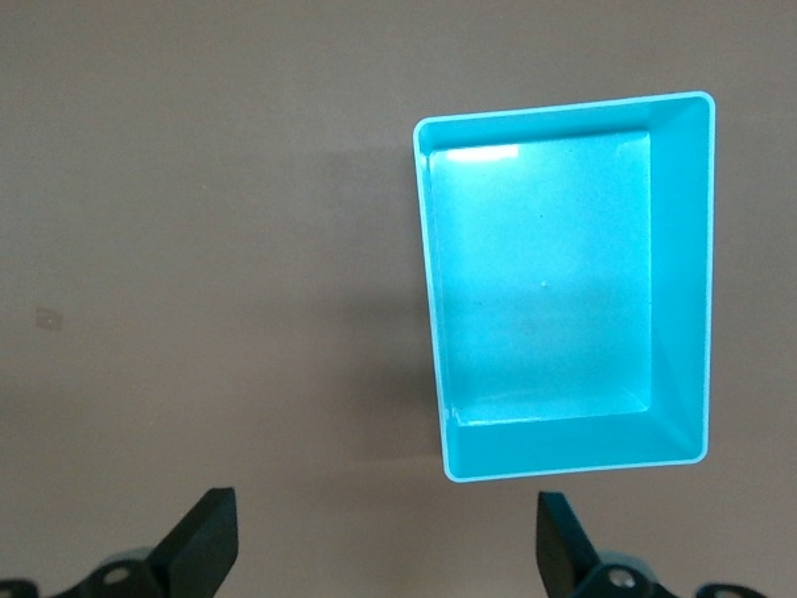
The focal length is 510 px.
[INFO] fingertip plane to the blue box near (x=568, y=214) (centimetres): 36.9
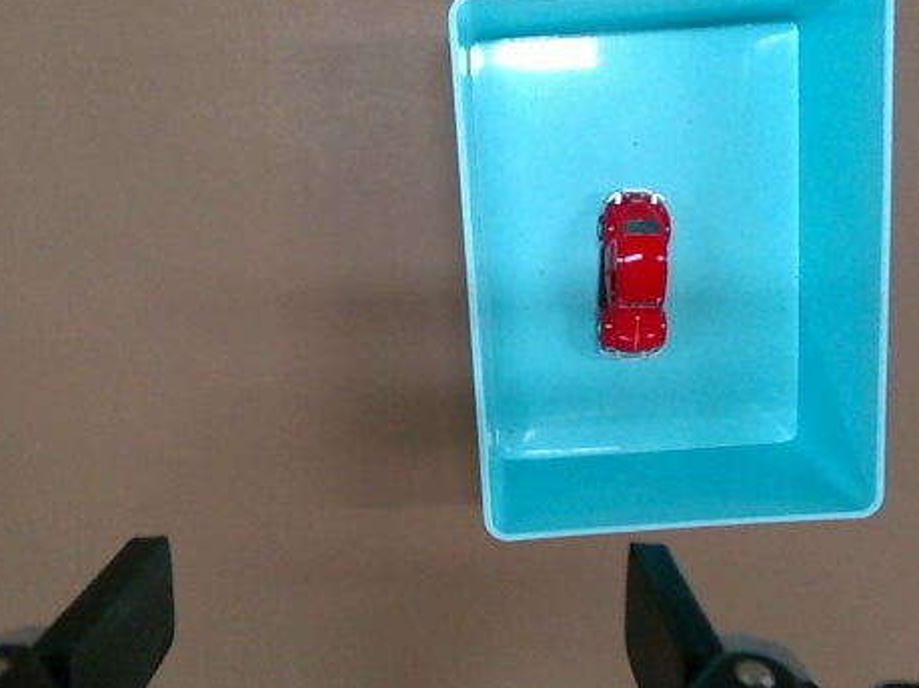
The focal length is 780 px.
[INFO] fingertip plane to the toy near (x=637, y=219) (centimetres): 35.0
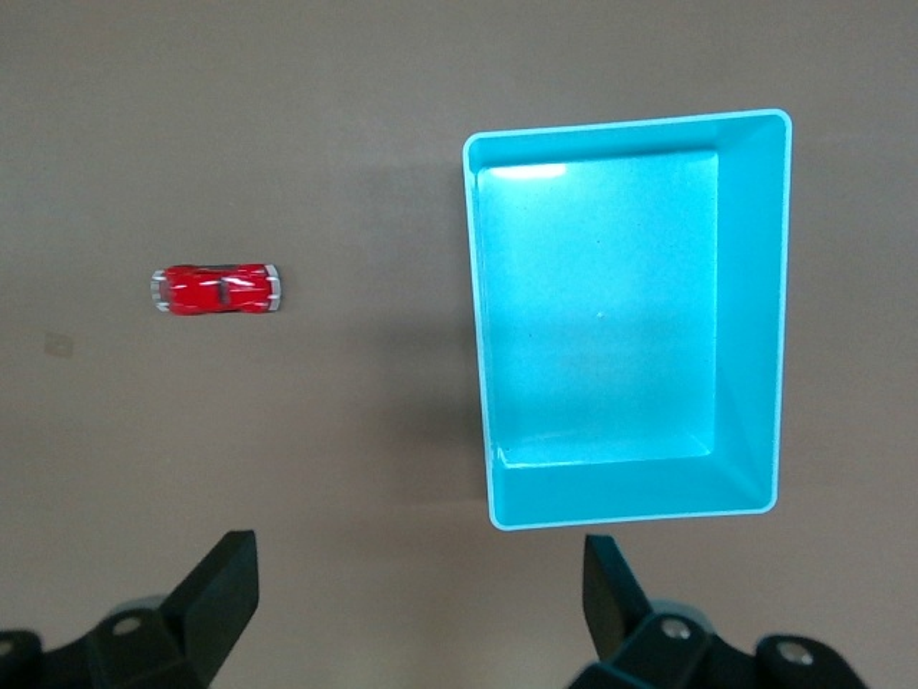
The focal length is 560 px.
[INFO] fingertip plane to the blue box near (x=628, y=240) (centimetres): 36.8
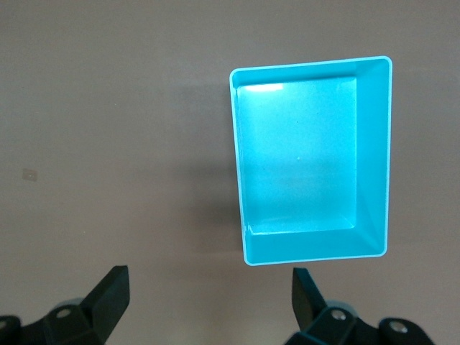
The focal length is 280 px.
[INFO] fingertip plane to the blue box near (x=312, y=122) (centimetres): 37.2
